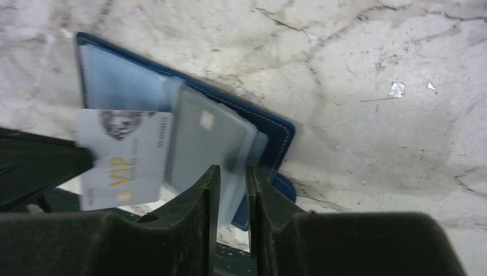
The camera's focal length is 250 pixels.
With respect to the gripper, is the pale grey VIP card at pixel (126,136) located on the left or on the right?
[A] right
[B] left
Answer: B
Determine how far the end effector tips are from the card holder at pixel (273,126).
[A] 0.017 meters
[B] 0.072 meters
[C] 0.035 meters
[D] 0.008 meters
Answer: C
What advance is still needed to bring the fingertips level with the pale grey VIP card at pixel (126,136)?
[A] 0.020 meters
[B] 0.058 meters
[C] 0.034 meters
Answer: A
